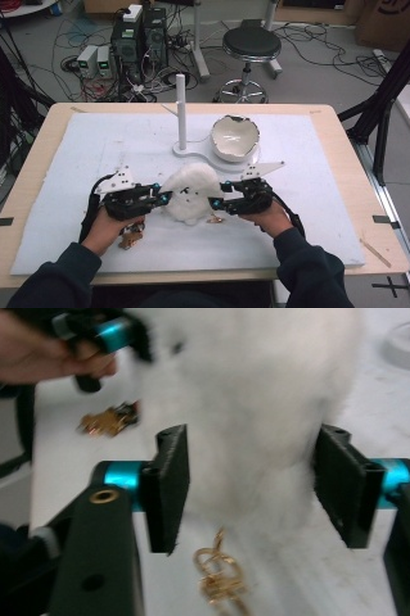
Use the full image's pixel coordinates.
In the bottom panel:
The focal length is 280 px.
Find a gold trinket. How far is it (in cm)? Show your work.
Location: (217, 578)
Edge pixels: (201, 580), (241, 570)
Apparent span = sqrt((241 - 201)^2 + (580 - 570)^2) = 41 px
Real span ≈ 2.2 cm
Distance = focal length * real span / apparent span = 280 * 2.2 / 41 = 15.0 cm
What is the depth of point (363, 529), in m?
0.083
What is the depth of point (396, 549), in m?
0.074
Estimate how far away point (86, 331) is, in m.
0.150
